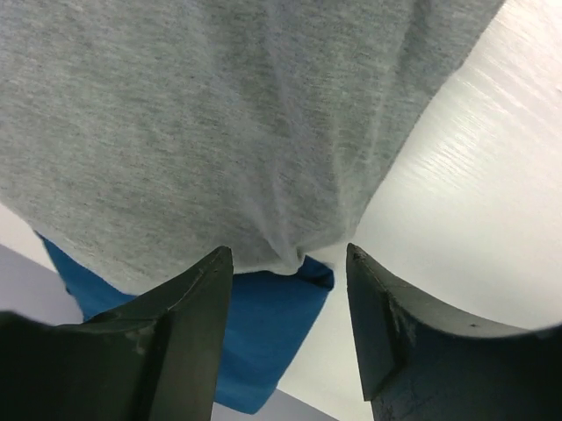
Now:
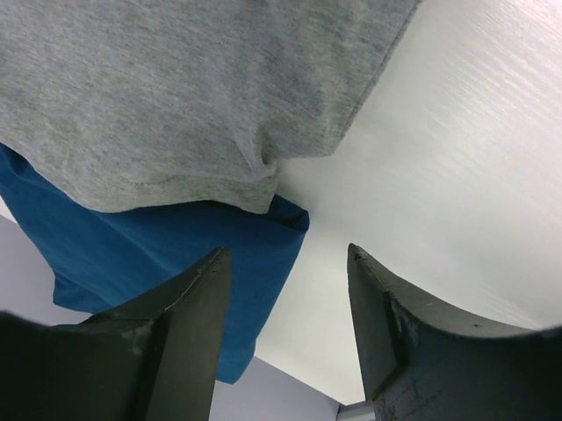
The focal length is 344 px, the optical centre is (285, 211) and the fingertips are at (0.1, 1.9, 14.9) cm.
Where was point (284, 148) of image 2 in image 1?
[309, 234]
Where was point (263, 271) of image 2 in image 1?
[292, 322]
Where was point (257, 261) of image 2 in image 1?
[286, 313]
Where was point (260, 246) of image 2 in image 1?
[289, 301]
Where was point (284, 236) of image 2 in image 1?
[311, 292]
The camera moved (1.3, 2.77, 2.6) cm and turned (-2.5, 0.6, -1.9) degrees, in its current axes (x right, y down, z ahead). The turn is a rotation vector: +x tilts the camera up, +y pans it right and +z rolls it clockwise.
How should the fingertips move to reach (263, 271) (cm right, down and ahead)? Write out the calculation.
In image 1: (292, 322)
Lens distortion: small
With the camera's turn undone = (292, 322) rotated by (2.5, -0.6, 1.9) degrees = (285, 306)
Parallax in y = 306 − 271 = 35 px
Pixels from centre = 306 − 211 = 95 px
Depth = (focal length × move down − pixels from centre × move ahead) / parallax = (344 × 2.77 − 95 × 2.6) / 35 = (952.88 − 247) / 35 = 705.88 / 35 = 20.2 cm
Right of the camera = (x − centre x) × depth / focal length = (263 − 285) × 20.2 / 344 = -1.3 cm
Down from the camera = (y − centre y) × depth / focal length = (271 − 211) × 20.2 / 344 = 3.5 cm
From the fingertips = (right, down, depth) − fingertips = (-1.3, 3.5, 20.2) − (0.1, 1.9, 14.9) = (-1.4, 1.6, 5.3) cm
Between the fingers? no
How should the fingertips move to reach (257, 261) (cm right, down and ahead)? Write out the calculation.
In image 1: (286, 313)
Lens distortion: small
With the camera's turn undone = (286, 313) rotated by (2.5, -0.6, 1.9) degrees = (279, 297)
Parallax in y = 297 − 261 = 36 px
Pixels from centre = 297 − 211 = 86 px
Depth = (focal length × move down − pixels from centre × move ahead) / parallax = (344 × 2.77 − 86 × 2.6) / 36 = (952.88 − 223.6) / 36 = 729.28 / 36 = 20.3 cm
Right of the camera = (x − centre x) × depth / focal length = (257 − 285) × 20.3 / 344 = -1.7 cm
Down from the camera = (y − centre y) × depth / focal length = (261 − 211) × 20.3 / 344 = 3.0 cm
From the fingertips = (right, down, depth) − fingertips = (-1.7, 3.0, 20.3) − (0.1, 1.9, 14.9) = (-1.8, 1.1, 5.4) cm
Between the fingers? no
